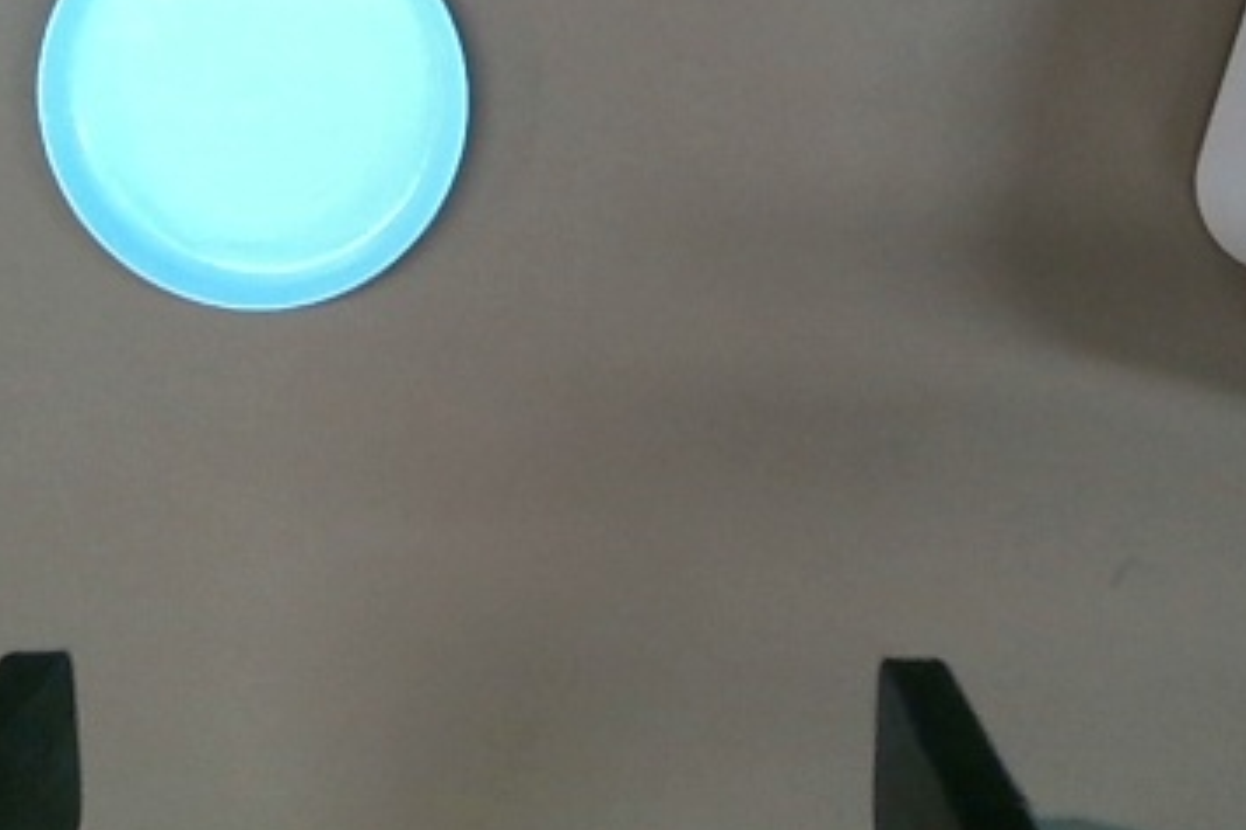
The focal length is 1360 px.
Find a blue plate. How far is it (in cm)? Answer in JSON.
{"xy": [250, 75], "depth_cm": 60.2}
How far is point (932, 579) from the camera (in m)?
0.662
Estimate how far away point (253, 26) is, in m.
0.599
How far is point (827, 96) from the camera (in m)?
0.621
